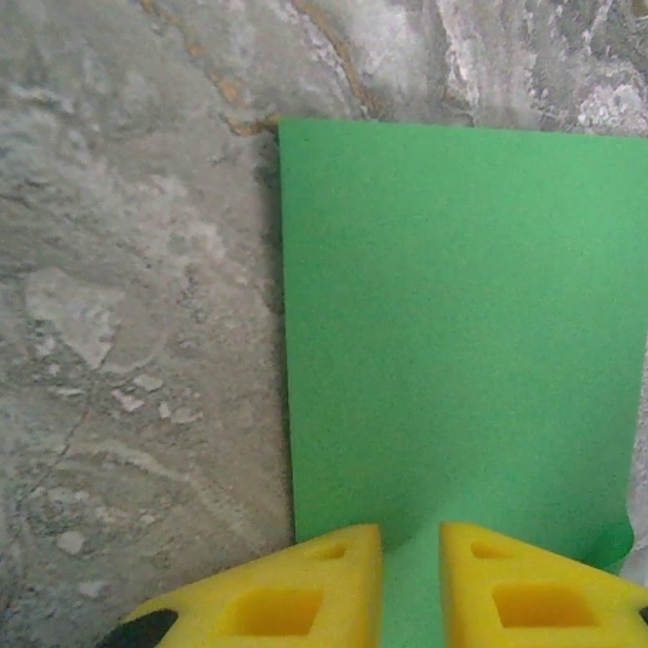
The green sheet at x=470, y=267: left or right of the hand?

Right

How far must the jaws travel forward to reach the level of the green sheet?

19 millimeters

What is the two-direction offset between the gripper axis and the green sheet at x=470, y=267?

Right by 10 millimeters, then up by 43 millimeters

